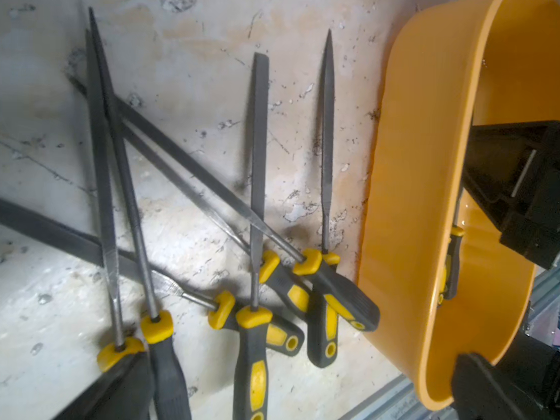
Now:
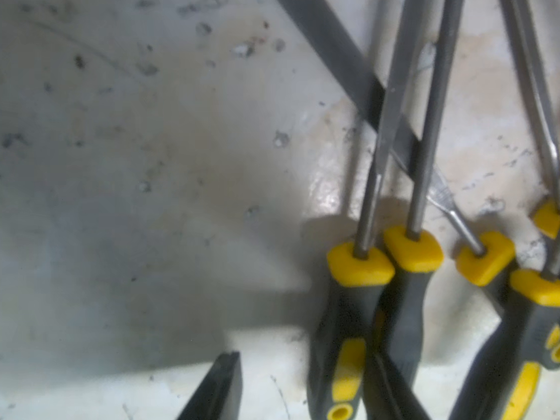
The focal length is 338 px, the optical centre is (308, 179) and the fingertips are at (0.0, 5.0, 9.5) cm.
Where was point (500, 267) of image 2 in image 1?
[227, 313]
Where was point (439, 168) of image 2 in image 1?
[168, 272]
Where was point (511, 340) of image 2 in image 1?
[245, 353]
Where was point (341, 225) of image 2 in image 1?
[109, 332]
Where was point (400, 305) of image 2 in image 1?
[158, 365]
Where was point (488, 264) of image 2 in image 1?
[219, 314]
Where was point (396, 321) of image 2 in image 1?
[159, 376]
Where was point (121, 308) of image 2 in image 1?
out of view
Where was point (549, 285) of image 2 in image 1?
[252, 314]
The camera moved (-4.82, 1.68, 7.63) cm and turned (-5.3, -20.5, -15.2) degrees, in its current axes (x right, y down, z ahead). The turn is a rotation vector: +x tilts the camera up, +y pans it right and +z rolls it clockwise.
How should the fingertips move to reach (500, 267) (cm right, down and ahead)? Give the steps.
Match in image 1: (227, 313)
Lens distortion: small
With the camera's turn undone = (227, 313) rotated by (5.3, 20.5, 15.2) degrees = (323, 266)
Disparity in x = 323 - 500 = -177 px
Pixels from centre = 323 - 308 = 15 px
Depth = (focal length * move right - pixels from centre * move ahead) / disparity = (338 * (-4.82) - 15 * 7.63) / (-177) = (-1629.16 - 114.45) / (-177) = -1743.61 / (-177) = 9.9 cm
Right of the camera ~ 5.6 cm
Down from the camera ~ 2.4 cm
From the fingertips = (right, down, depth) - fingertips = (5.6, 2.4, 9.9) - (0.0, 5.0, 9.5) = (5.6, -2.6, 0.4) cm
Would the fingertips close on that exact spot? no
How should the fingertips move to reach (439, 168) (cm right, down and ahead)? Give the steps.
Match in image 1: (168, 272)
Lens distortion: small
With the camera's turn undone = (168, 272) rotated by (5.3, 20.5, 15.2) degrees = (283, 212)
Disparity in x = 283 - 439 = -156 px
Pixels from centre = 283 - 308 = -25 px
Depth = (focal length * move right - pixels from centre * move ahead) / disparity = (338 * (-4.82) - (-25) * 7.63) / (-156) = (-1629.16 - (-190.75)) / (-156) = -1438.41 / (-156) = 9.2 cm
Right of the camera = (x - centre x) * depth / focal length = (439 - 308) * 9.2 / 338 = 3.6 cm
Down from the camera = (y - centre y) * depth / focal length = (168 - 179) * 9.2 / 338 = -0.3 cm
From the fingertips = (right, down, depth) - fingertips = (3.6, -0.3, 9.2) - (0.0, 5.0, 9.5) = (3.6, -5.3, -0.3) cm
Would the fingertips close on that exact spot? no
